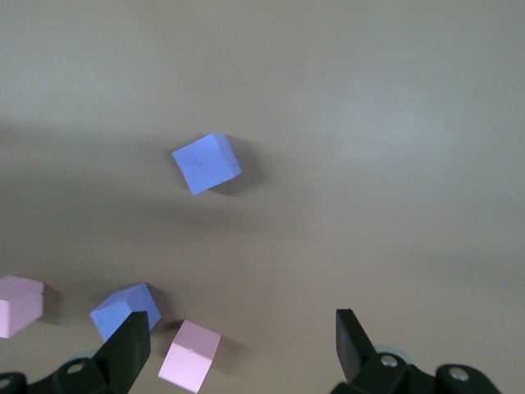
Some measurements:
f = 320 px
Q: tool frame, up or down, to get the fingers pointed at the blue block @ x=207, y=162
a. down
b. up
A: b
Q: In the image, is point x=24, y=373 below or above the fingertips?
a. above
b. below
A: b
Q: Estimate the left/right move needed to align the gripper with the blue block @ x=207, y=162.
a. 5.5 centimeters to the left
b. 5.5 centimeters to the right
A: a
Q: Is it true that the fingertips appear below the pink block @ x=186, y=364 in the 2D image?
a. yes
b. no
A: b
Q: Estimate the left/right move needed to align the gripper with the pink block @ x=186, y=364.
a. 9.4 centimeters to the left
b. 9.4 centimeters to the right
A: a
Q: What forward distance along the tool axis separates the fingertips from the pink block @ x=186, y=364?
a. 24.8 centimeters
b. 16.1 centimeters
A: a
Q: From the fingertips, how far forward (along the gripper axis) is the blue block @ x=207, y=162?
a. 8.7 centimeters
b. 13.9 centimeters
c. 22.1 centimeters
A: c
